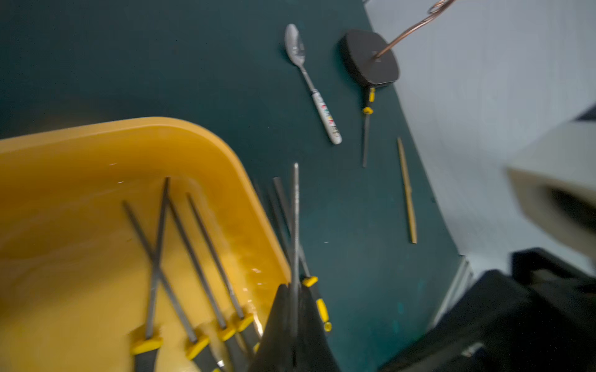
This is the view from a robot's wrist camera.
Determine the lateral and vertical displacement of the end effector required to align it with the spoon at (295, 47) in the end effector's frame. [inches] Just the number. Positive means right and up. [-0.1, 4.6]
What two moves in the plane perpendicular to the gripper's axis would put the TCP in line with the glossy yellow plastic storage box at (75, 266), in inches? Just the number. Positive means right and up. [-5.7, -0.8]
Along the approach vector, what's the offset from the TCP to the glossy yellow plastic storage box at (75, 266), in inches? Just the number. 1.4
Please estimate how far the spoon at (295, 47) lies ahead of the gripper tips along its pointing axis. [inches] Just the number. 12.0
